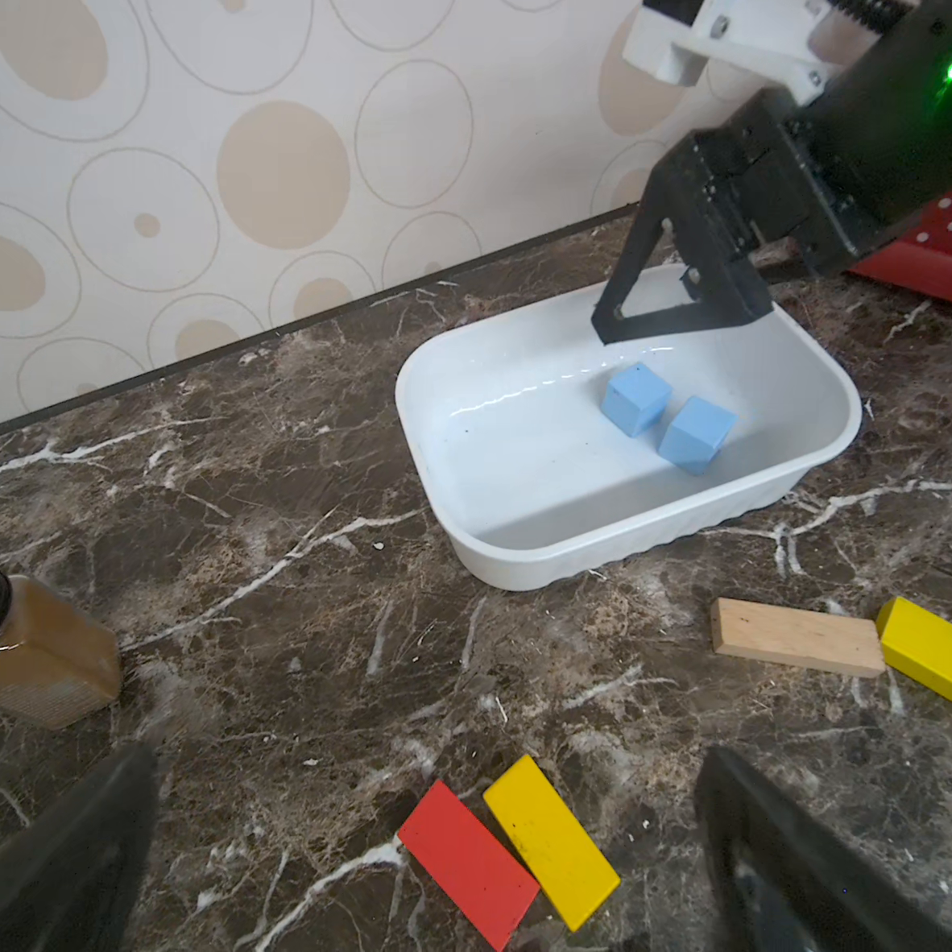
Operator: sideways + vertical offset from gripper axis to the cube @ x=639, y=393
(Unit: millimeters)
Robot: The sideways and vertical offset from the gripper's axis to the cube @ x=639, y=393 is 138 mm to the right and 32 mm down.
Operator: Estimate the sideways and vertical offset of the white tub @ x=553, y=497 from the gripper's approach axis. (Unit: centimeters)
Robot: Aligning the claw with the white tub @ x=553, y=497 in gripper coordinates takes 8.2 cm to the right and 8.7 cm down.
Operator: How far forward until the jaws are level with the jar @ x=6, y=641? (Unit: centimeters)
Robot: About 12.2 cm, forward only.
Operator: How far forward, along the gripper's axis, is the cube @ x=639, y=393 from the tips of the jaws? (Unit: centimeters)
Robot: 27.4 cm in the pointing direction.
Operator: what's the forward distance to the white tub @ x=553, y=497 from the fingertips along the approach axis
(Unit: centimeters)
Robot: Something like 24.2 cm.
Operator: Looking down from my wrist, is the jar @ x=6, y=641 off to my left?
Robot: Yes.
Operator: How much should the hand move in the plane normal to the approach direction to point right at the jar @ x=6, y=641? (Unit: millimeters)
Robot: To line the gripper up with the jar @ x=6, y=641 in its own frame, it should move 190 mm to the left and 88 mm down.
